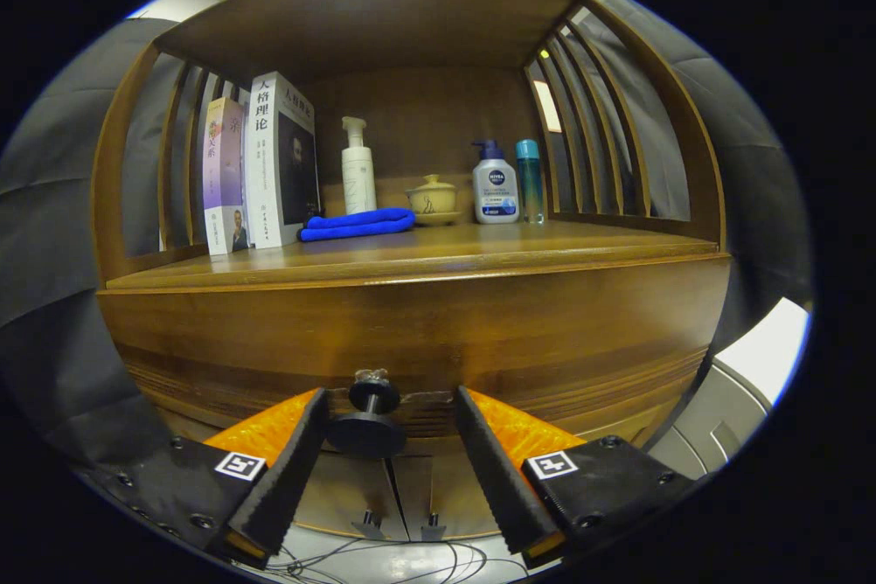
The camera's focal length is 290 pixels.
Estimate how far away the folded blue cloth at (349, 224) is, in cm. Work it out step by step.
Actual span ~ 13.6 cm
Edge pixels: (301, 230), (415, 218)
Span in pixels = sqrt((415 - 301)**2 + (230 - 218)**2) = 115 px
Distance = focal length * actual span / span in pixels = 290 * 13.6 / 115 = 34.3 cm
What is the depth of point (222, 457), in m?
0.06
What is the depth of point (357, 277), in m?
0.14
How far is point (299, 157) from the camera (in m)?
0.36
